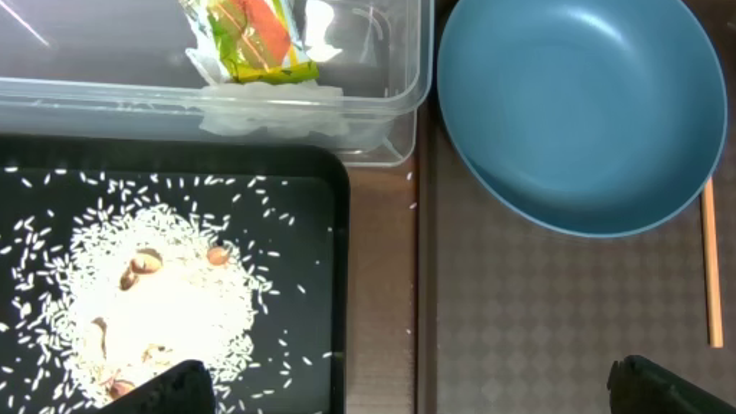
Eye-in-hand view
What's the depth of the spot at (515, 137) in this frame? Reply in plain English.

It's 0.335 meters away.

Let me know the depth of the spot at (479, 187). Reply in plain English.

0.329 meters or so.

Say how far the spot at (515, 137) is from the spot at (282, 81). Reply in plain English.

About 0.167 meters apart.

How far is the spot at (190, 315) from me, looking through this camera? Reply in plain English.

0.304 meters.

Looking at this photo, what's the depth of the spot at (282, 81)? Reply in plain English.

It's about 0.289 meters away.

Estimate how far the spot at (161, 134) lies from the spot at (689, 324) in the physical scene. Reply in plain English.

Around 0.377 meters.

